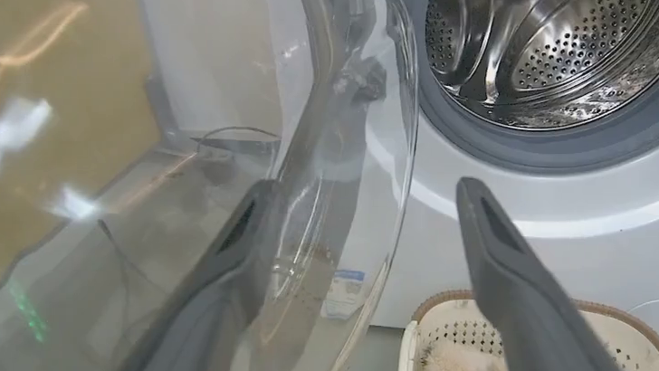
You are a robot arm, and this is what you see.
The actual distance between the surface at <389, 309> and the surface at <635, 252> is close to 332mm.
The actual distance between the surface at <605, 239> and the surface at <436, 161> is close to 221mm.
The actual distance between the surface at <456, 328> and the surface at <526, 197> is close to 194mm.
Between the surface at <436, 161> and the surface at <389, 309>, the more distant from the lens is the surface at <389, 309>.
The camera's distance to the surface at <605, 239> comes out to 492mm.
